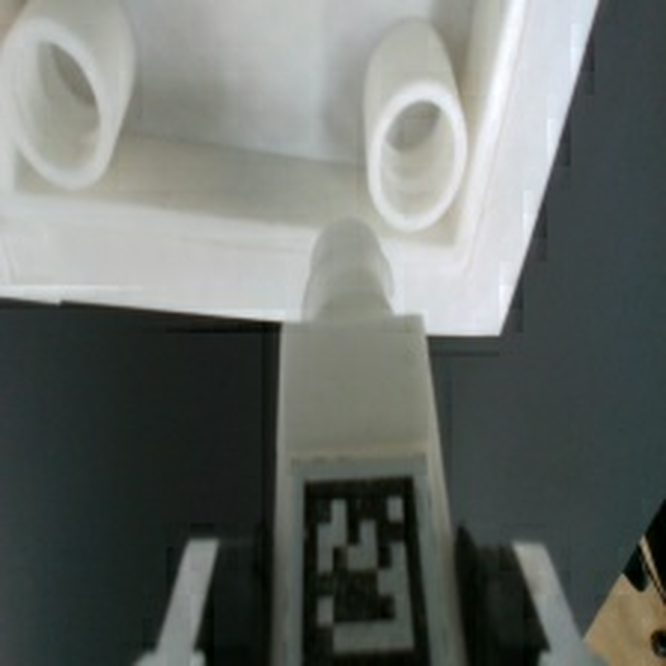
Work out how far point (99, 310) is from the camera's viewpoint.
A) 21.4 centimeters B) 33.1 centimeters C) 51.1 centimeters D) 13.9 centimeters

A)

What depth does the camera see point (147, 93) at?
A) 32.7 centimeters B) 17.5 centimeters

B)

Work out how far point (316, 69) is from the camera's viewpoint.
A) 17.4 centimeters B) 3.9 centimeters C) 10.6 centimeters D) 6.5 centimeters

A)

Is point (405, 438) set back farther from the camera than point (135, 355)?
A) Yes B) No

B)

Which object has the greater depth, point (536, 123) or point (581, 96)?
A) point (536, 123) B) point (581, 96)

B)

